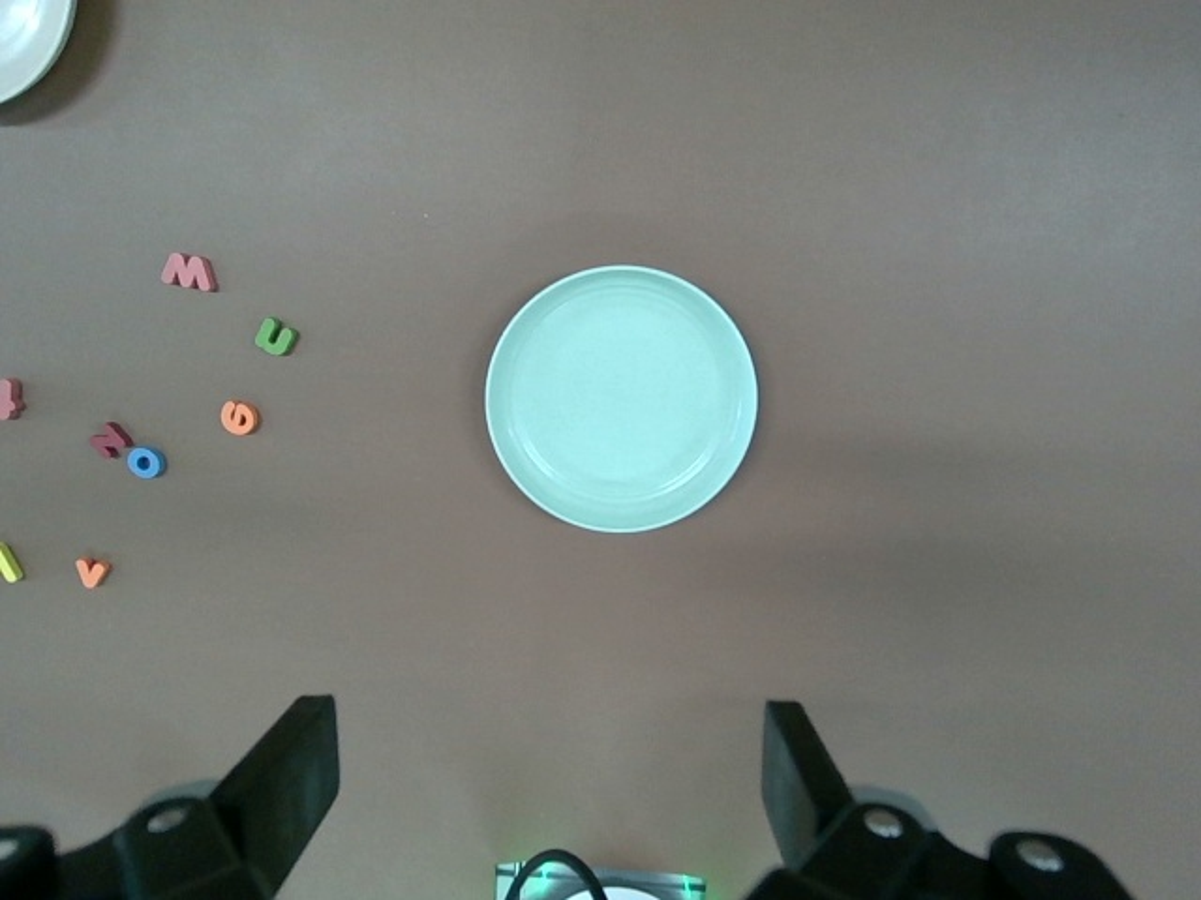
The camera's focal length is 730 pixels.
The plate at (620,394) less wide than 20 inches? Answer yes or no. yes
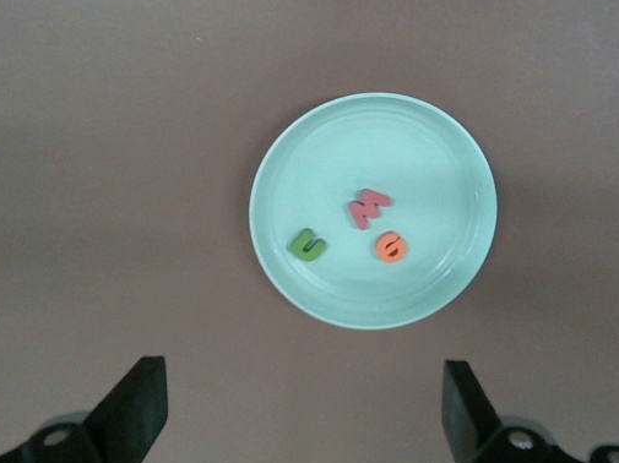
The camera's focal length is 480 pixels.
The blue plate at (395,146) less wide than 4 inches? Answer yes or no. no
